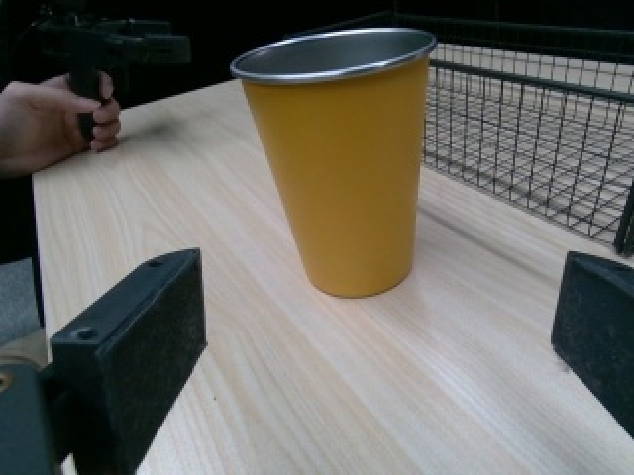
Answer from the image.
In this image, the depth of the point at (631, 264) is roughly 21cm.
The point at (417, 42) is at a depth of 19cm.
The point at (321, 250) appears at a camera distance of 20cm.
